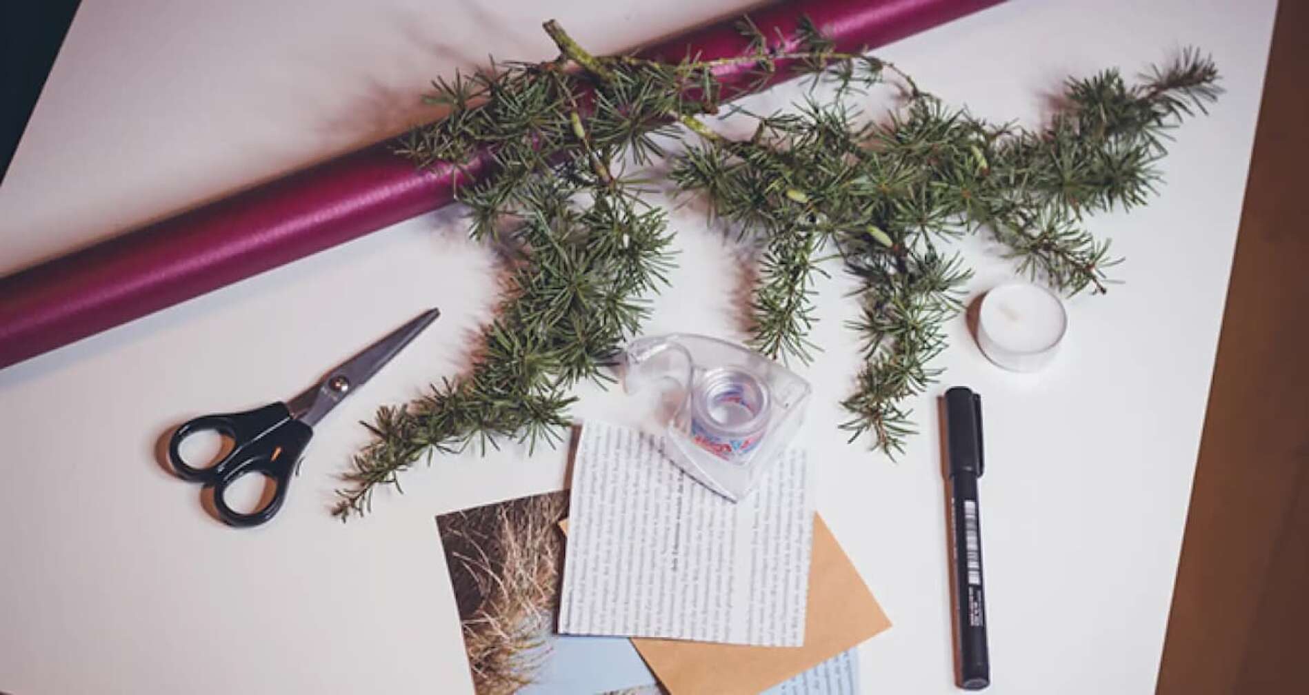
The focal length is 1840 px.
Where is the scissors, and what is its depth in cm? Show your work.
Position in the image: (281, 429)
Edges: (205, 485), (437, 311)
Apparent size = sqrt((437 - 205)^2 + (485 - 311)^2) = 290 px
Real size: about 12.4 cm
Distance = focal length * real size / apparent size = 1840 * 12.4 / 290 = 78.7 cm
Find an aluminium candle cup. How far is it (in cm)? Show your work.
Position in the image: (1021, 326)
Edges: (978, 340), (1065, 310)
Apparent size = sqrt((1065 - 978)^2 + (340 - 310)^2) = 92 px
Real size: about 4.0 cm
Distance = focal length * real size / apparent size = 1840 * 4.0 / 92 = 80.0 cm
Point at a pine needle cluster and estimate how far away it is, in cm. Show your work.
Position in the image: (767, 203)
Edges: (368, 425), (1212, 98)
Apparent size = sqrt((1212 - 368)^2 + (425 - 98)^2) = 905 px
Real size: about 39.8 cm
Distance = focal length * real size / apparent size = 1840 * 39.8 / 905 = 80.9 cm
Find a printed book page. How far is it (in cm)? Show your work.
Position in the image: (682, 549)
Edges: (570, 517), (808, 580)
Apparent size = sqrt((808 - 570)^2 + (580 - 517)^2) = 246 px
Real size: about 10.4 cm
Distance = focal length * real size / apparent size = 1840 * 10.4 / 246 = 77.8 cm
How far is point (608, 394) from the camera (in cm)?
80.4
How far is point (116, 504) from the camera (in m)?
0.788
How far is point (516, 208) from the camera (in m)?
0.824
